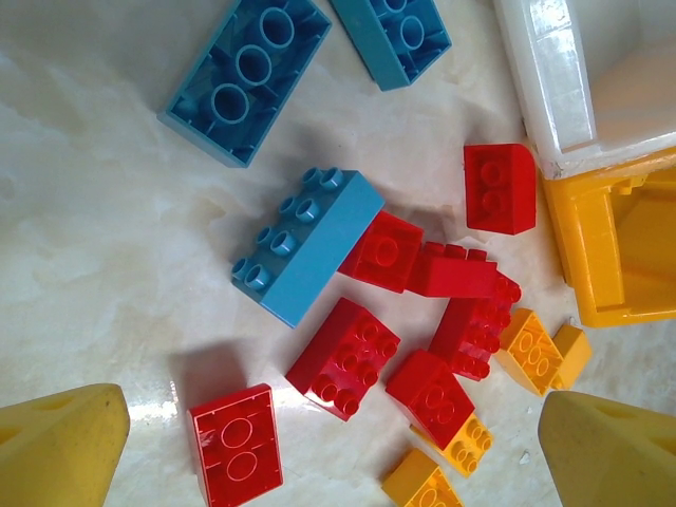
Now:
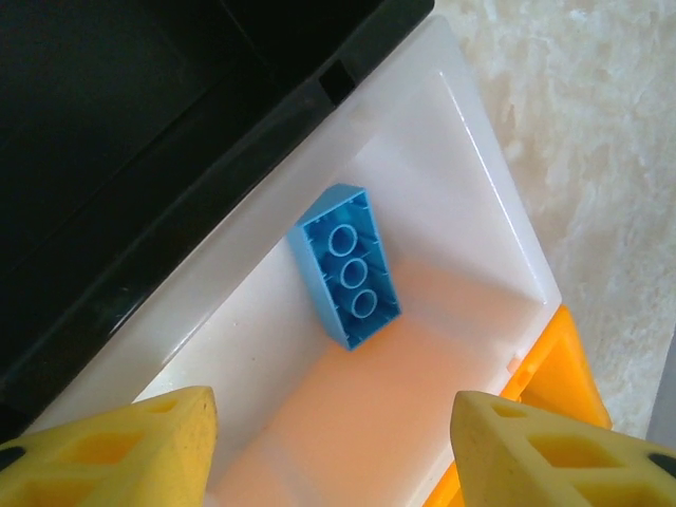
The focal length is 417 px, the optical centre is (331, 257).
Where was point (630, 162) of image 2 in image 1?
out of view
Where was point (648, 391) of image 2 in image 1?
out of view
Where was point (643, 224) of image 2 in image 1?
out of view
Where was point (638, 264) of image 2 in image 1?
out of view
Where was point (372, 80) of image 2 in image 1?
out of view
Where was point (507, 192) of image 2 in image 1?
out of view
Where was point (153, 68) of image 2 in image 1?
out of view
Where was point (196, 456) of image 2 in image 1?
on the gripper
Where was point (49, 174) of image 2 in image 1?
out of view
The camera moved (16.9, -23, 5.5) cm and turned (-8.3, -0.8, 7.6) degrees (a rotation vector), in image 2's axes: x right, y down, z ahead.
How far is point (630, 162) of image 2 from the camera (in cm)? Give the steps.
In image 1: out of view, so can't triangulate
Depth by eye ≈ 33.1 cm
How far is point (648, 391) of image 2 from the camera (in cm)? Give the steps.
In image 1: out of view, so can't triangulate
Depth by eye ≈ 48.4 cm
